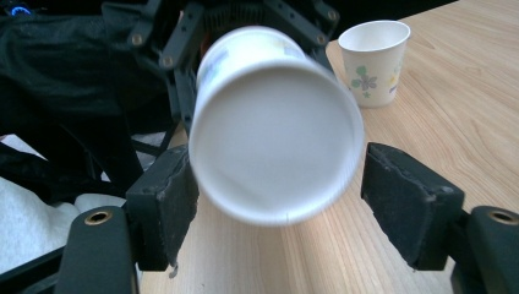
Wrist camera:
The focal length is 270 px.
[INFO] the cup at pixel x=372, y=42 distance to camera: 32.3 centimetres
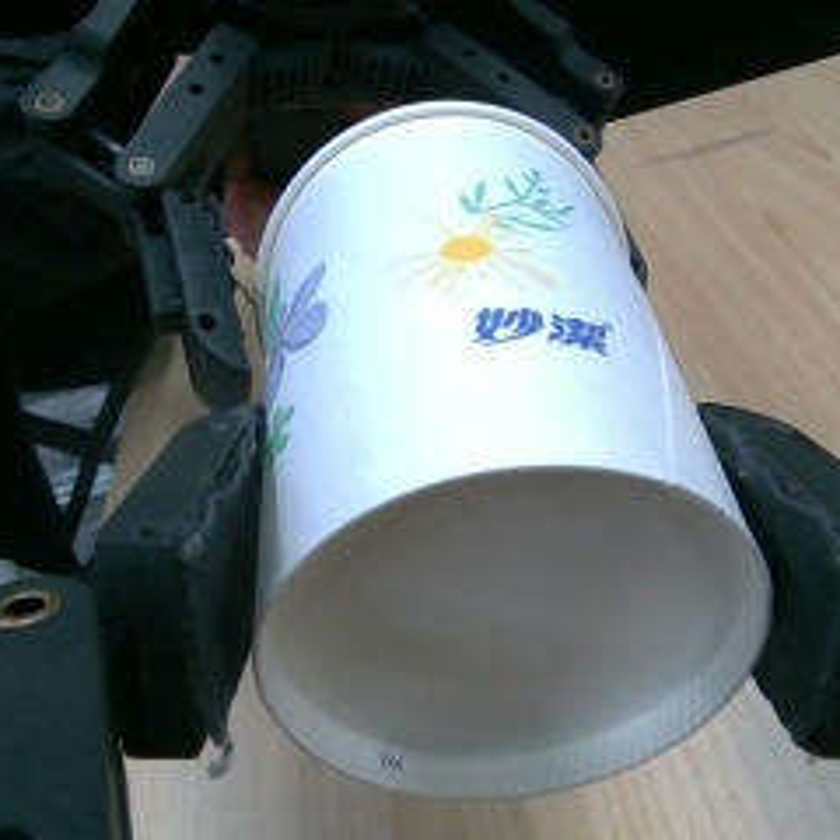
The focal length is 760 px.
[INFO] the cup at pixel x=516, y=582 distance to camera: 7.3 centimetres
